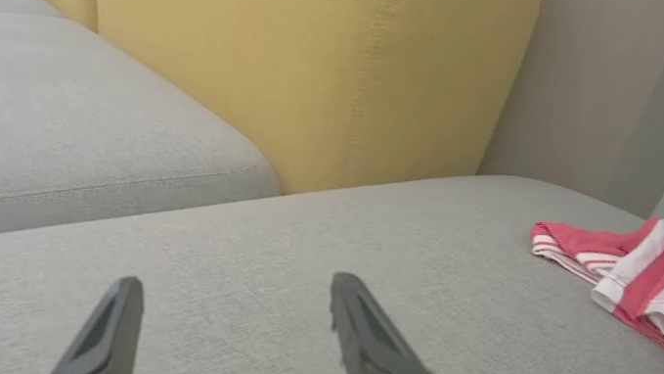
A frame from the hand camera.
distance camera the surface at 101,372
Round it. Depth: 7 centimetres.
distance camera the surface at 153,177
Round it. Depth: 51 centimetres.
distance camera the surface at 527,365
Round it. Depth: 27 centimetres.
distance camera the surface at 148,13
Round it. Depth: 104 centimetres.
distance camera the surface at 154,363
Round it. Depth: 21 centimetres.
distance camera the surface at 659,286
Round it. Depth: 35 centimetres.
